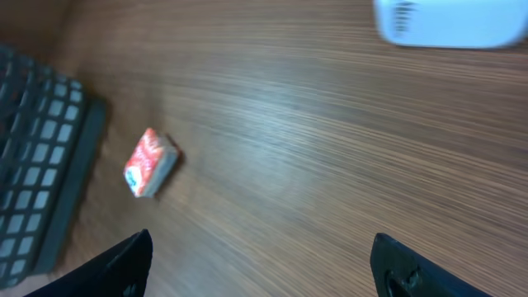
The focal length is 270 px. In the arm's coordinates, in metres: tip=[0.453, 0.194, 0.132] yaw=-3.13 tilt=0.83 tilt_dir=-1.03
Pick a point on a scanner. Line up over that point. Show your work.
Scanner: pixel (450, 21)
Where the gripper would land: (348, 232)
Error right in the image: about 0.086 m
Error up in the image: about 0.141 m
Image right, in the arm's axes = (cos(yaw), sin(yaw)) = (cos(-3.13), sin(-3.13)) = (-1.000, -0.012)
Image up, in the arm's axes = (-sin(yaw), cos(yaw)) = (0.012, -1.000)
Move = error right * image right + error up * image up = 0.086 * (-1.000, -0.012) + 0.141 * (0.012, -1.000) = (-0.084, -0.142) m
New position = tip + move = (0.453, 0.194) + (-0.084, -0.142) = (0.369, 0.052) m
Distance to move = sqrt((-0.084)^2 + (-0.142)^2) = 0.165 m
Lined up before the move (within 0.02 m)? 0.165 >= 0.02, so no
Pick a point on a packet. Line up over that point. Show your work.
Packet: pixel (150, 162)
Where the gripper would land: (348, 232)
Error right in the image: about -0.223 m
Error up in the image: about 0.076 m
Image right, in the arm's axes = (cos(yaw), sin(yaw)) = (cos(-3.13), sin(-3.13)) = (-1.000, -0.012)
Image up, in the arm's axes = (-sin(yaw), cos(yaw)) = (0.012, -1.000)
Move = error right * image right + error up * image up = -0.223 * (-1.000, -0.012) + 0.076 * (0.012, -1.000) = (0.224, -0.073) m
New position = tip + move = (0.453, 0.194) + (0.224, -0.073) = (0.677, 0.121) m
Distance to move = sqrt(0.224^2 + (-0.073)^2) = 0.236 m
Lined up before the move (within 0.02 m)? 0.236 >= 0.02, so no
